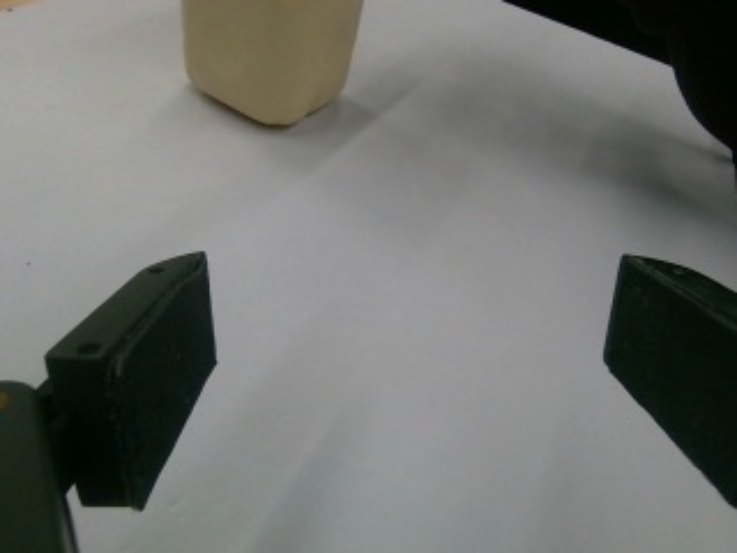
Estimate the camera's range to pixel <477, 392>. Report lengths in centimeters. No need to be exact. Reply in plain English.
21 cm, roughly.

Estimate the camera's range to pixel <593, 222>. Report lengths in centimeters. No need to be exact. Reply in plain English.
31 cm, roughly.

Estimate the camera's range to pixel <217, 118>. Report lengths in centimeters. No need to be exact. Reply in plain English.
30 cm, roughly.

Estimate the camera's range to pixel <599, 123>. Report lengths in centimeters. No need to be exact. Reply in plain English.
40 cm, roughly.

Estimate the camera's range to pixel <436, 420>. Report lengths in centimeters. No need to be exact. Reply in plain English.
20 cm, roughly.

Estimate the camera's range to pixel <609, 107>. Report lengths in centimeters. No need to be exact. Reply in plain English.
42 cm, roughly.

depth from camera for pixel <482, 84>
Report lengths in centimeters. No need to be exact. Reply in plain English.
About 40 cm.

